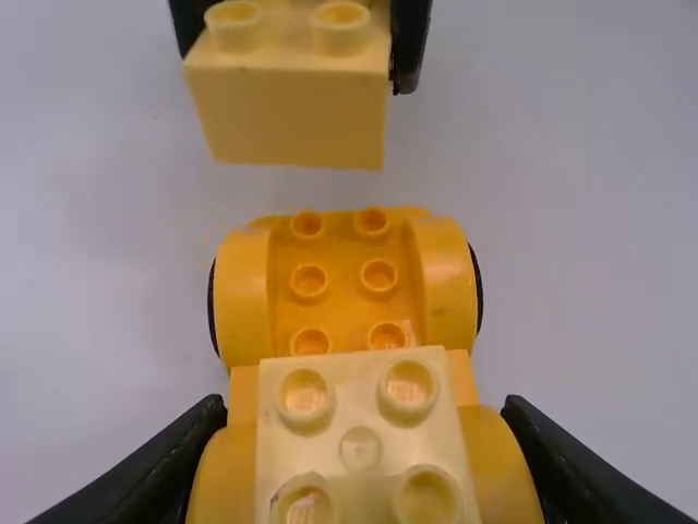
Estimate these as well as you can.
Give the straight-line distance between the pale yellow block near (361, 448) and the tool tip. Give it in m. 0.030
